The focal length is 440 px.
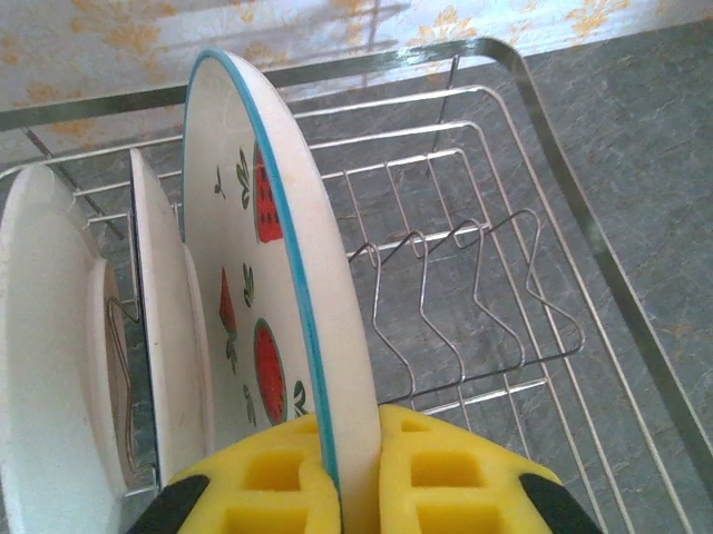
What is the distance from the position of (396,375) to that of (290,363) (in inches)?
6.75

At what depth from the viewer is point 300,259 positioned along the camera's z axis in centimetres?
7.1

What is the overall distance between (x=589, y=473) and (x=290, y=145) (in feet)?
0.98

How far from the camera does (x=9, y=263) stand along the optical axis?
0.398 ft

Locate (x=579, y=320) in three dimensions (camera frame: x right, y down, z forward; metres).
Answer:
(0.157, 0.041, 0.310)

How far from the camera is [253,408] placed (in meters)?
0.16

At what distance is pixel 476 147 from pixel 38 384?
1.060ft

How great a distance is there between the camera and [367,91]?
0.36 meters

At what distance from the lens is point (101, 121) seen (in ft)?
1.05

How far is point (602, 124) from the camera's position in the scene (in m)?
0.37

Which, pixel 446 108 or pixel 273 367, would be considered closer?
pixel 273 367

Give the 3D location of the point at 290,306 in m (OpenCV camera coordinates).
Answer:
(-0.021, 0.013, 0.128)

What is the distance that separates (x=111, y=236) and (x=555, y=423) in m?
0.33

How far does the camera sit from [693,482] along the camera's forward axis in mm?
280

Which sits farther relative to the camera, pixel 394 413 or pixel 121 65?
pixel 121 65

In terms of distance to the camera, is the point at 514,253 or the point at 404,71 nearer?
the point at 514,253

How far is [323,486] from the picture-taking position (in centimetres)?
6.1

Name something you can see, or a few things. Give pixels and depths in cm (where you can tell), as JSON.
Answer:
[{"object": "dish rack", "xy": [535, 100], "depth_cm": 23.1}, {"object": "watermelon plate", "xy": [251, 279]}]
